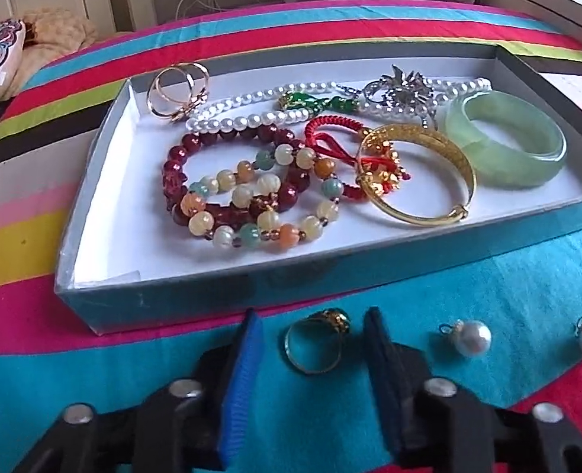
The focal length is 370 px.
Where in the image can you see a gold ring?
(315, 344)

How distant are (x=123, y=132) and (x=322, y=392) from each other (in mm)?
177

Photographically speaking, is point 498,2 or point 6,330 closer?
point 6,330

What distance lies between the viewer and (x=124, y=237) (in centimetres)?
15.7

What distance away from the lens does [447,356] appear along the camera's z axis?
117mm

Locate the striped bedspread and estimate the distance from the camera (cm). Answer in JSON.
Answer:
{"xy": [19, 374], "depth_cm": 11.6}

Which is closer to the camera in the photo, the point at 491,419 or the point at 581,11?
the point at 491,419

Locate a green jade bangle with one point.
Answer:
(507, 137)

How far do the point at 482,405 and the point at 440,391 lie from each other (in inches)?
0.42

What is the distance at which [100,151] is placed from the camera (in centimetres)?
16.4

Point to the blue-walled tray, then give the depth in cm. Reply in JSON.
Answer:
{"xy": [256, 279], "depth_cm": 11.5}

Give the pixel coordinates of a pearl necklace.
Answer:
[255, 119]

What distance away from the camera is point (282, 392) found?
0.114 meters

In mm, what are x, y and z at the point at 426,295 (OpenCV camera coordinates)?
(52, 23, 133)

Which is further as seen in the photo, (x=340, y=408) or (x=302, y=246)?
(x=302, y=246)

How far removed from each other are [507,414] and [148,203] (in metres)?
0.170

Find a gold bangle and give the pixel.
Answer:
[424, 179]

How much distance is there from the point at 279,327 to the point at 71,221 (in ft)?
0.302

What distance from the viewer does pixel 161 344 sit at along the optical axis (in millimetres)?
127

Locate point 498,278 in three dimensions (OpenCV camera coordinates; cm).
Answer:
(8.6, 1.8, 13.5)

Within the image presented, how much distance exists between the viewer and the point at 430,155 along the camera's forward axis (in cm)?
18.3

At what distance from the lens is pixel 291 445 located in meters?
0.102

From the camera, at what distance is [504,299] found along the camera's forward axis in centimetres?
12.9
